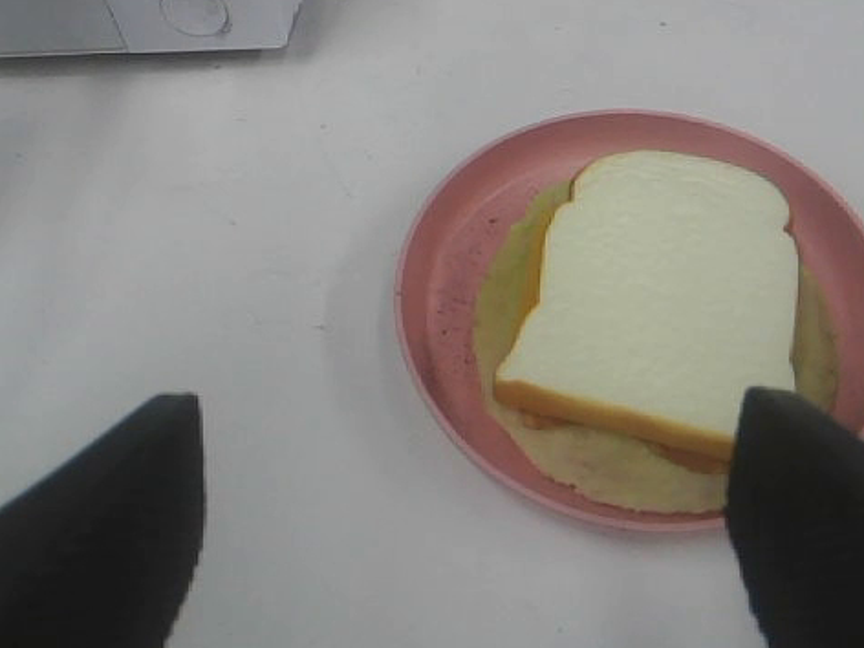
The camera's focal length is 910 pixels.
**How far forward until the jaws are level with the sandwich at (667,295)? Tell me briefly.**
Still 220 millimeters.

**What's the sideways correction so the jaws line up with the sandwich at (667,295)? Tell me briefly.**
83 millimeters right.

